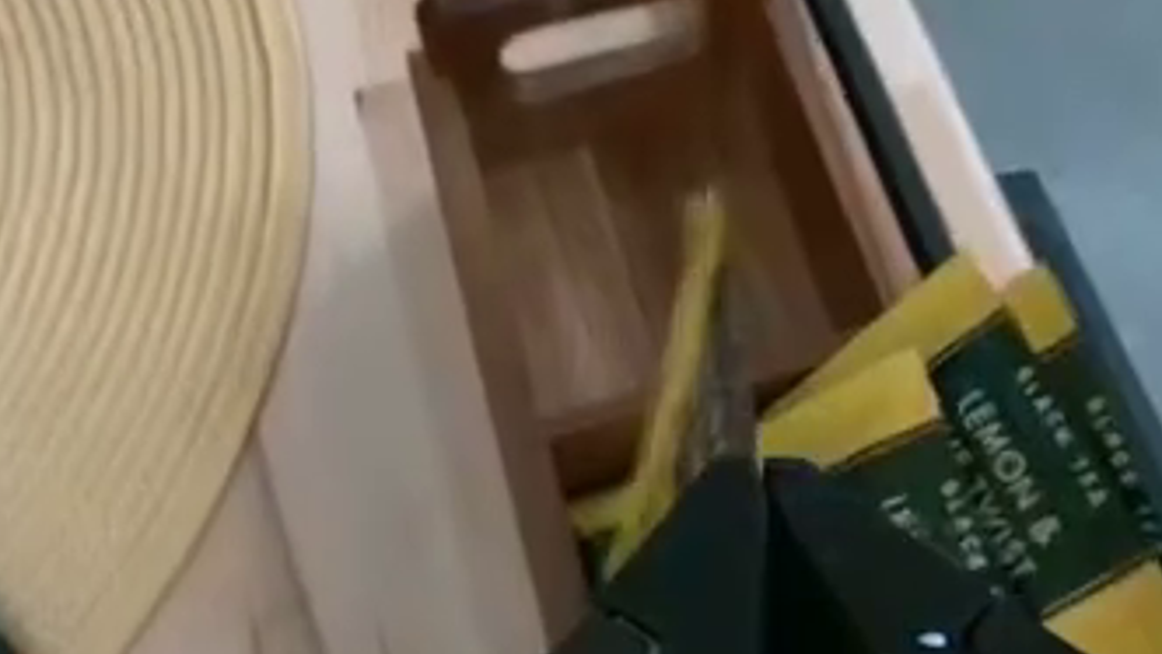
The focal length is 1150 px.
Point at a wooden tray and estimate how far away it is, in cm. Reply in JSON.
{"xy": [582, 138], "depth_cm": 25.6}
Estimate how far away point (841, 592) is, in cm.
7.7
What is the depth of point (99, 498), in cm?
23.7
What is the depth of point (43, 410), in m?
0.24
